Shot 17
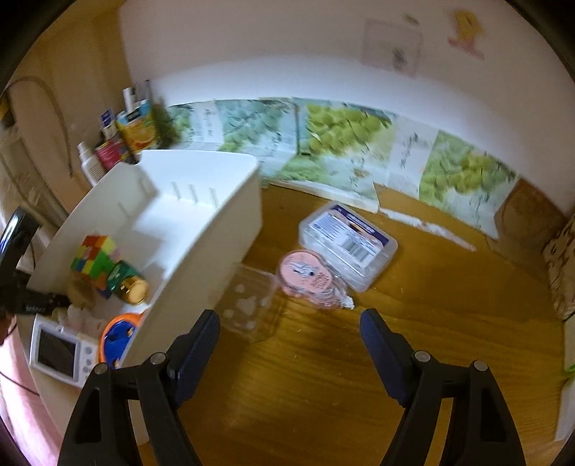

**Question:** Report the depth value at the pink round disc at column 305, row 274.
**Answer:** 7.9 in.

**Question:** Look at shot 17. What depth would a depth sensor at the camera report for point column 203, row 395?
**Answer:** 6.1 in.

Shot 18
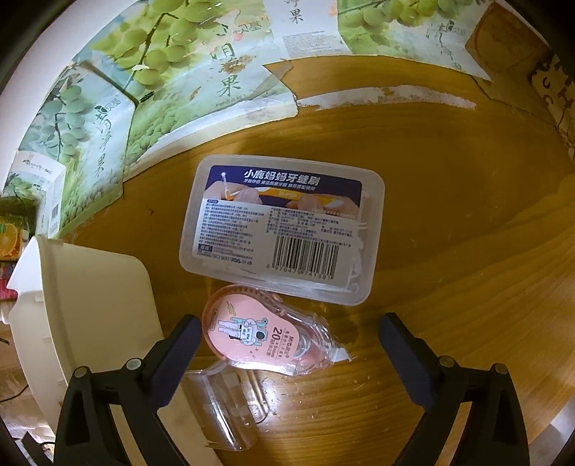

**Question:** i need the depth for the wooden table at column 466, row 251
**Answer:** 4.1 in.

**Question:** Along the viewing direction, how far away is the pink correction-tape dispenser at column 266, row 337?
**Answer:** 3.9 in.

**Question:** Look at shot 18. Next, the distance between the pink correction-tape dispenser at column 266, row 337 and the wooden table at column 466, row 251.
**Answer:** 5.0 in.

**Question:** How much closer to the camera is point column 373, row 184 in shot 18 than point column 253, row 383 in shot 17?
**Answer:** 3.1 in.

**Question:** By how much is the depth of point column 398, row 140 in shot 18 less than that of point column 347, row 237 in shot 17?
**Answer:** 3.5 in.

